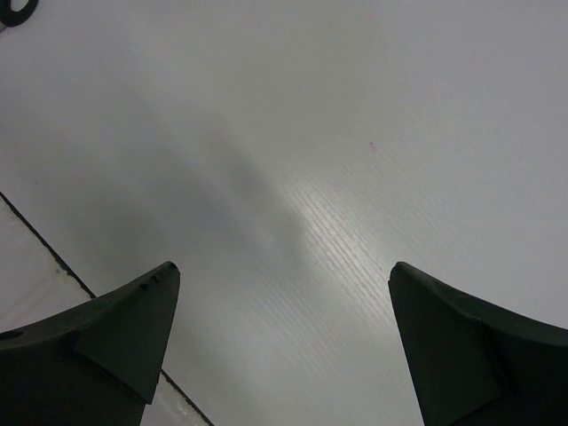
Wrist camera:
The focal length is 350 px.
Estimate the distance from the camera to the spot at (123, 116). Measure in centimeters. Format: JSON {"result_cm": 28.4}
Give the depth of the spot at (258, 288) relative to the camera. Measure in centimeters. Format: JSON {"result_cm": 29.7}
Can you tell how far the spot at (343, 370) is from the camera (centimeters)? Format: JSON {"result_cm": 30.4}
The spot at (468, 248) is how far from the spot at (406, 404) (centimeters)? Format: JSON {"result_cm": 15.0}
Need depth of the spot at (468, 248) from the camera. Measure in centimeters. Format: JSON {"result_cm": 30.9}
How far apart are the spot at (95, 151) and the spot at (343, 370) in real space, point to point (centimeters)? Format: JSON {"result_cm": 28.0}
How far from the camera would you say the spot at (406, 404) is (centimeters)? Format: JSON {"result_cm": 30.9}
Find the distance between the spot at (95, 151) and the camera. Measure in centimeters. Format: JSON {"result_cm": 28.4}
